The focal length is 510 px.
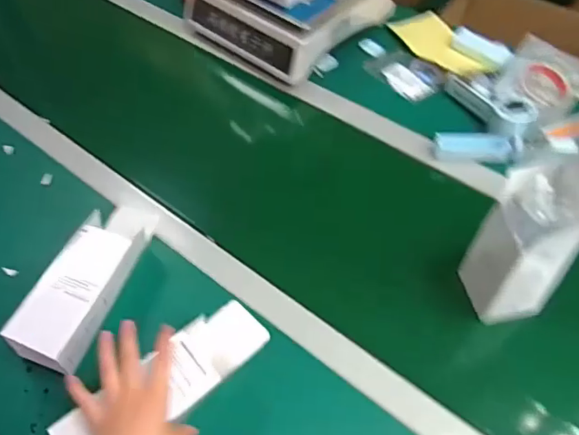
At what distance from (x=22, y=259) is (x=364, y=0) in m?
0.70

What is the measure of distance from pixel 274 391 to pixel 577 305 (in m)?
0.58

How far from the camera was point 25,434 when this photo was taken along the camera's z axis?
1.872 ft

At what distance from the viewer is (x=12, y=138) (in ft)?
2.72

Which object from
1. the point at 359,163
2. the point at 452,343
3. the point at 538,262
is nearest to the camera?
the point at 538,262

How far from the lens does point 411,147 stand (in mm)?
803

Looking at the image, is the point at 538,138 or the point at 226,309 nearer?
the point at 226,309

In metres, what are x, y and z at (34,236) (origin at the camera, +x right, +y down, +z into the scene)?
(-0.369, 0.027, 0.722)

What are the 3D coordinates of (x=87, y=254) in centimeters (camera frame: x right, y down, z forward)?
(-24.7, 4.5, 61.1)

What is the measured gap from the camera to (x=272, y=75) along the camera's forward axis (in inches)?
35.39

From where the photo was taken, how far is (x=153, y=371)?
48.6 cm

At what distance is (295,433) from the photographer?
566 mm

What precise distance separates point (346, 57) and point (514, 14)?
0.72 meters

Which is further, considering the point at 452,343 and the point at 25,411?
the point at 452,343

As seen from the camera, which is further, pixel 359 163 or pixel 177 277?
pixel 359 163

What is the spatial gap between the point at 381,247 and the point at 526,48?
0.42m

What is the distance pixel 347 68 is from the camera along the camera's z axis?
915mm

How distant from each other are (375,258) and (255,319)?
25.5cm

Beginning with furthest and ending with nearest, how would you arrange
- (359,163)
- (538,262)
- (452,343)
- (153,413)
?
(359,163) > (452,343) > (538,262) > (153,413)

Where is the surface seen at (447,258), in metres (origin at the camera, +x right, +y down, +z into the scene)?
(0.228, 0.059, 0.759)

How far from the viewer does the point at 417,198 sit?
79.1 cm

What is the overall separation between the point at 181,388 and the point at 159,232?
0.25m

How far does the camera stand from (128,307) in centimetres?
68.4
